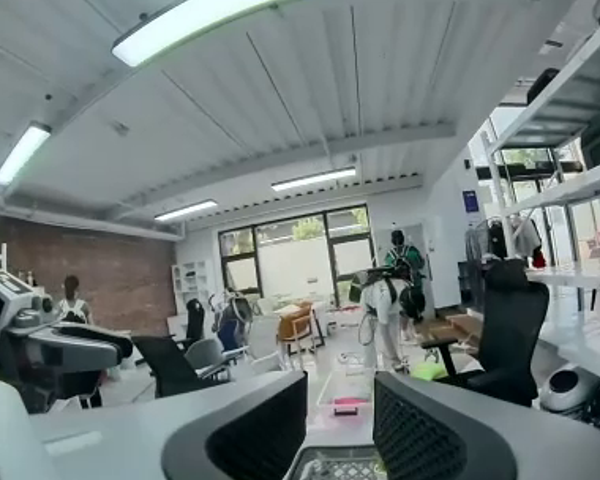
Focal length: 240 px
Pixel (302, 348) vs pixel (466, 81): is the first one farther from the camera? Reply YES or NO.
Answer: YES
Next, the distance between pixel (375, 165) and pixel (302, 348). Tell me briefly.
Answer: Roughly 3.35 metres.
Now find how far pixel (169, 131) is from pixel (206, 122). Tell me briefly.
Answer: About 0.43 metres, straight-line.
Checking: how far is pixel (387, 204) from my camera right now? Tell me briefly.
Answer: About 4.50 metres.
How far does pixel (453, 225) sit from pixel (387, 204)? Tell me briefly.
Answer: 1.41 metres or so.
